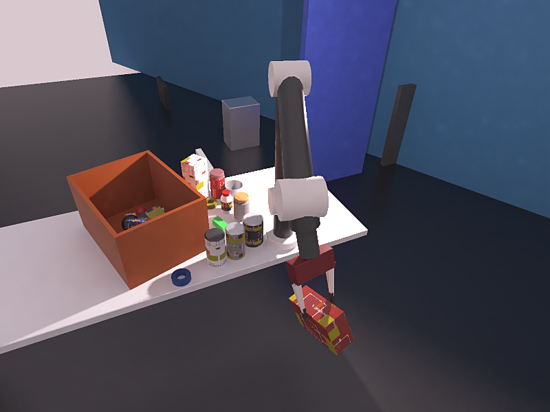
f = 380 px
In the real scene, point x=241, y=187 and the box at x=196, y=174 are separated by 0.19 meters, point to point.
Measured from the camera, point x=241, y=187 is 1.51 meters away.
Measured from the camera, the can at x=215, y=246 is 1.21 meters away.
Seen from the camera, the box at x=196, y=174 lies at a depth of 1.44 meters.
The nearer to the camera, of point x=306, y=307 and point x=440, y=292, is point x=306, y=307.
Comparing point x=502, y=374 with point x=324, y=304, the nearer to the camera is point x=324, y=304.
